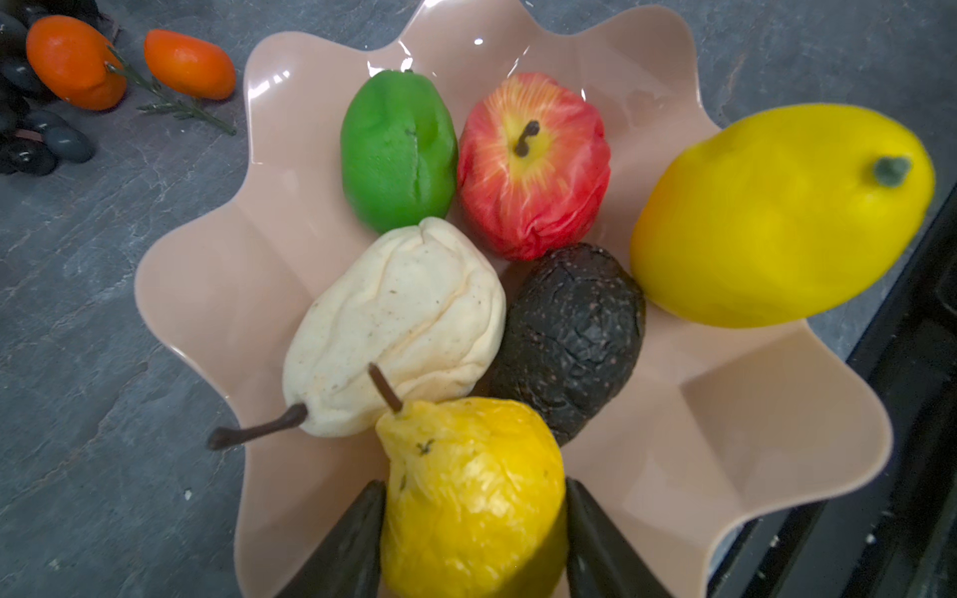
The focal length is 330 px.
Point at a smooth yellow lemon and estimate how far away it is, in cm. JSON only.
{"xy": [782, 215], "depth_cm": 9.2}
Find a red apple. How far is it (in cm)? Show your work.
Pixel: (533, 146)
Opposite edges: (458, 166), (608, 166)
Size in the image = 608 - 458 = 150 px
Physical size ≈ 6.2 cm
Depth = focal length · physical size / size in the image = 330 · 6.2 / 150 = 13.6 cm
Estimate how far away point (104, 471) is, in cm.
14.7
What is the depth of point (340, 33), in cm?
25.9
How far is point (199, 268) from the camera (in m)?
0.118
